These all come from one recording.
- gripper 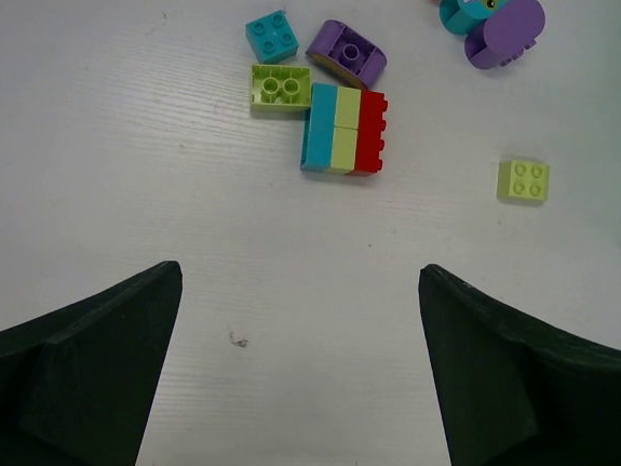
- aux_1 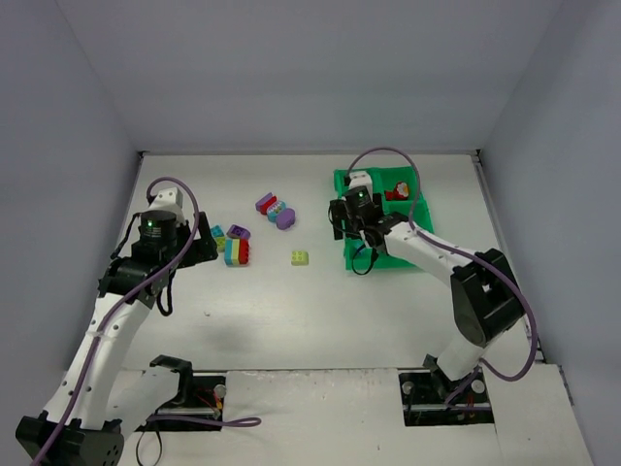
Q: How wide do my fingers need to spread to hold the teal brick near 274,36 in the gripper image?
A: Around 3.4 centimetres, I'd say.
